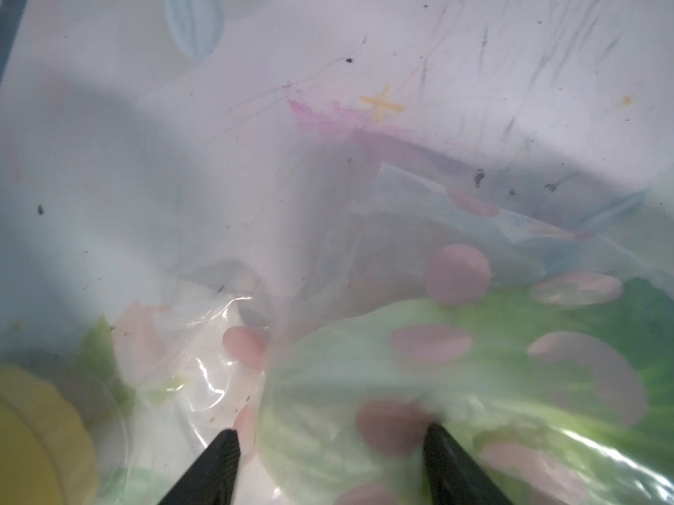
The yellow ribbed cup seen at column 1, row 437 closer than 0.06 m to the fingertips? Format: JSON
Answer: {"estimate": false}
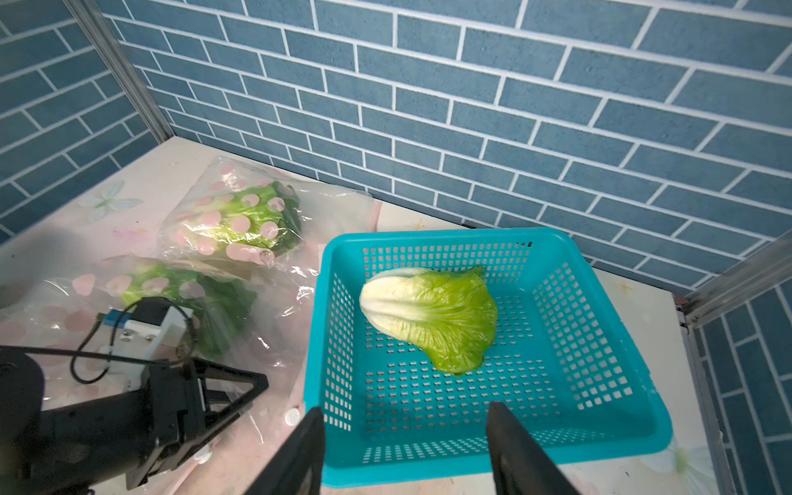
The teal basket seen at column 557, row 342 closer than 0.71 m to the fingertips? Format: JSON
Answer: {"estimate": true}
